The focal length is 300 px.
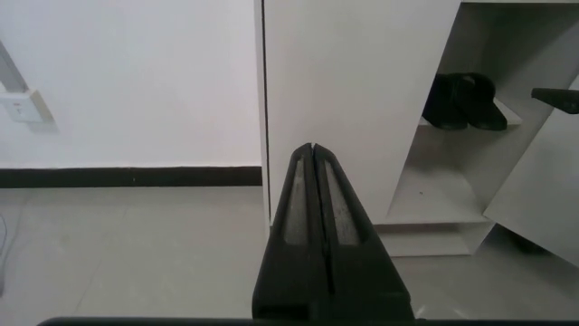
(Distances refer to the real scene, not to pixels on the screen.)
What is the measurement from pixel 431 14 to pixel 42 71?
636 millimetres

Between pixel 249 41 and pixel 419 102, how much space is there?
308 mm

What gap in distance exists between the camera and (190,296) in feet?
1.692

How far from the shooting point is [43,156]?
62.8 cm

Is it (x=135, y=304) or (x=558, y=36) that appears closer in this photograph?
(x=558, y=36)

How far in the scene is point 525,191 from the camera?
0.439 meters

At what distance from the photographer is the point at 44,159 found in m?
0.633

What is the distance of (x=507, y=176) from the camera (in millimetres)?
446

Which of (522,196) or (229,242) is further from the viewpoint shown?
(229,242)

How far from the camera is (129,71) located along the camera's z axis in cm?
53.6

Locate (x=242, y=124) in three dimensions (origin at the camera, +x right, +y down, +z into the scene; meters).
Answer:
(-0.093, -0.086, 0.607)

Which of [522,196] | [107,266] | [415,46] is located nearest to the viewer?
[415,46]

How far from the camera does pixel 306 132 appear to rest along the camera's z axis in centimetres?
38.3

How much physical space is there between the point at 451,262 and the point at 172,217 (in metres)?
0.588

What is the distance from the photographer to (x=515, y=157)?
42.9 centimetres

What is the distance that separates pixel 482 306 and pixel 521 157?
0.291m

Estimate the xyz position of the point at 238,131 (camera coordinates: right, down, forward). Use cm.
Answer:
(-10.2, -7.2, 61.7)

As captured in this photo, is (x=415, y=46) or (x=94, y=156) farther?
(x=94, y=156)

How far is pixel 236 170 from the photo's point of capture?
2.186ft

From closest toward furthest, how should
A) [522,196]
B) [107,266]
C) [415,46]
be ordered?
[415,46] < [522,196] < [107,266]

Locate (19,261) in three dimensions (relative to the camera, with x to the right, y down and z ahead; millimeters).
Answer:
(-511, 182, 557)

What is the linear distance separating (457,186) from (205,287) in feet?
1.635

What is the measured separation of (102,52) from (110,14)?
0.070 meters
